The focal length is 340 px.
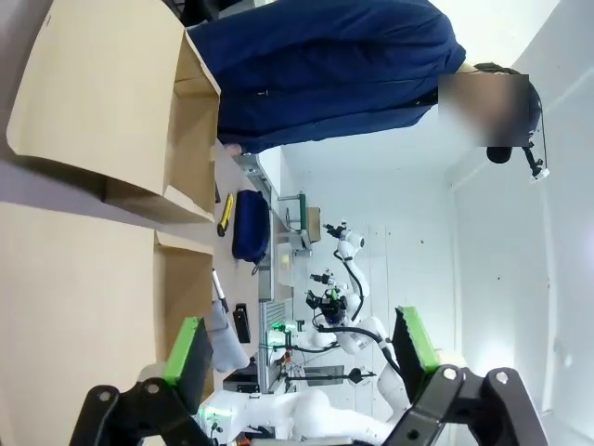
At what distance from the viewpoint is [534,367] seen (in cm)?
188.2

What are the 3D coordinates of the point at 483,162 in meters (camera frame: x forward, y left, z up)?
(2.897, -1.816, 0.641)

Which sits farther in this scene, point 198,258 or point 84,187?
point 198,258

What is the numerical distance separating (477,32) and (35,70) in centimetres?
263.9

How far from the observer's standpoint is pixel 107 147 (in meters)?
0.27

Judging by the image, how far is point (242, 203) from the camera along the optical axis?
965mm

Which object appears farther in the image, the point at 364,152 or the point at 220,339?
the point at 364,152

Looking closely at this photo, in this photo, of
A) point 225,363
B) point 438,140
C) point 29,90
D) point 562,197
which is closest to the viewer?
point 29,90

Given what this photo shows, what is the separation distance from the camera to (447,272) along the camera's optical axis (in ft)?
11.69

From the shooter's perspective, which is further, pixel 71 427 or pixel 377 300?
pixel 377 300

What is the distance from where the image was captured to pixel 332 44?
24.56 inches

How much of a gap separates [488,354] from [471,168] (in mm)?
1870

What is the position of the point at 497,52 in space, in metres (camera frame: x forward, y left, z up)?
(2.040, -1.559, 1.365)

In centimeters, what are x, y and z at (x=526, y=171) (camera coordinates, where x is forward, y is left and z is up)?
(217.4, -179.3, 44.1)

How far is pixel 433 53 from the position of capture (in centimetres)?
60.6

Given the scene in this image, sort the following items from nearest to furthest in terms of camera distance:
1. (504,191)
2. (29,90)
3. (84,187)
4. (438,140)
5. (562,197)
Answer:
(29,90), (84,187), (562,197), (504,191), (438,140)

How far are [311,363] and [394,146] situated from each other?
2.33 meters

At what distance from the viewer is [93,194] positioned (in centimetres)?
34.1

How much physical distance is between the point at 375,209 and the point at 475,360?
2.01 meters

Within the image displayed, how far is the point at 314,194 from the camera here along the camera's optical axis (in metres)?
3.93

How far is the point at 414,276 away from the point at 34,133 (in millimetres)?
3780

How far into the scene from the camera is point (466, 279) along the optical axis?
3247 millimetres

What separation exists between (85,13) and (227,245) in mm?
689
